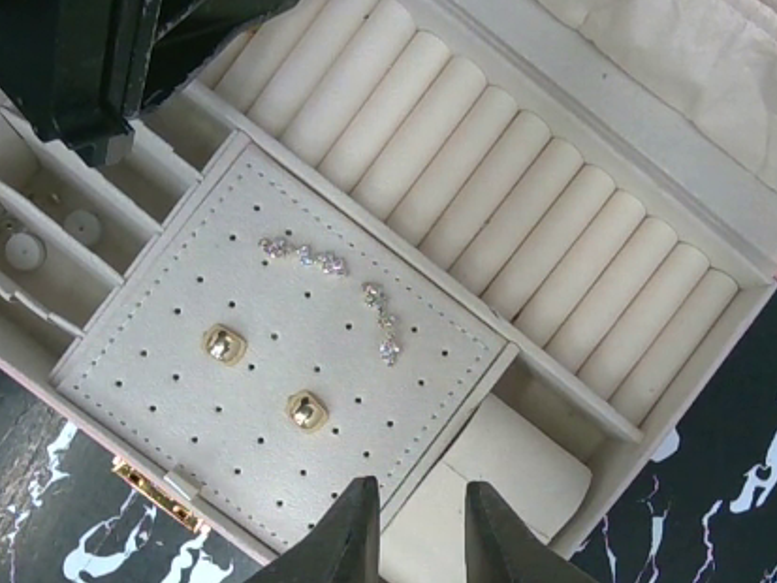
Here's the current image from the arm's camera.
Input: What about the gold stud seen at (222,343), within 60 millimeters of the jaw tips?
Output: no
